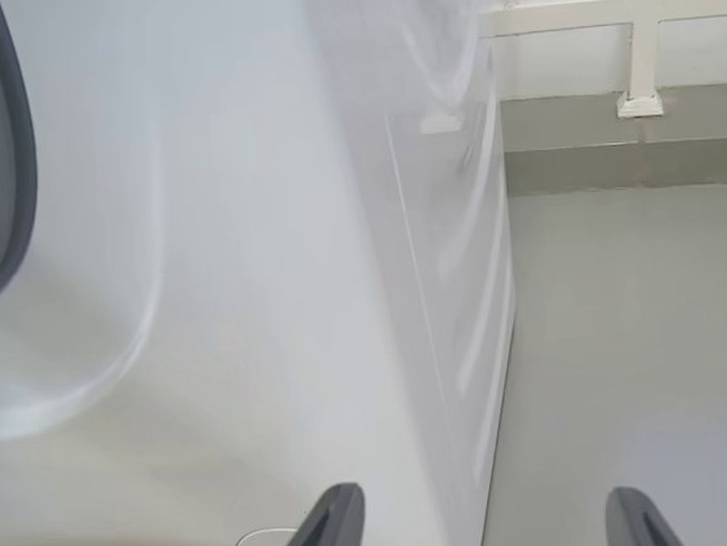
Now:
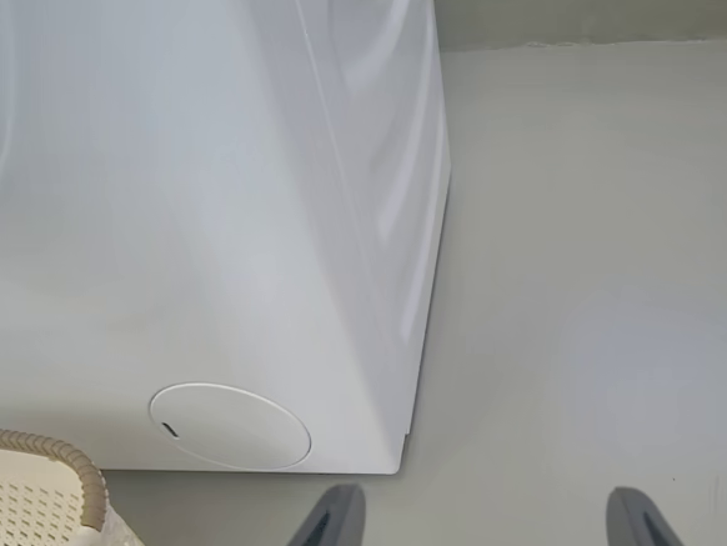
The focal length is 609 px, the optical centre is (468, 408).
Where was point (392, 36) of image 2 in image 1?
[473, 211]
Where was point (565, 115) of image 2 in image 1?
[623, 254]
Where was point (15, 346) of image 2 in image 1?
[123, 487]
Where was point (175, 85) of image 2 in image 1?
[300, 288]
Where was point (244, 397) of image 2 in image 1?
hidden
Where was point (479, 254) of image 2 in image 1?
[543, 389]
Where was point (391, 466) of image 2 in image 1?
out of view
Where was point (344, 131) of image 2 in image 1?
[434, 308]
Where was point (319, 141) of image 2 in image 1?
[415, 324]
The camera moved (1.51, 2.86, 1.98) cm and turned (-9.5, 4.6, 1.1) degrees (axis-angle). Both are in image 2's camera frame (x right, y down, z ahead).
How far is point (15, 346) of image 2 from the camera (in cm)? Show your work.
Same point in image 1: (123, 487)
Lens distortion: too large to triangulate
Depth: about 34.6 cm
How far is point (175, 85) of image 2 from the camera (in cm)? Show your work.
Same point in image 1: (300, 288)
Lens distortion: too large to triangulate
Depth: about 21.8 cm
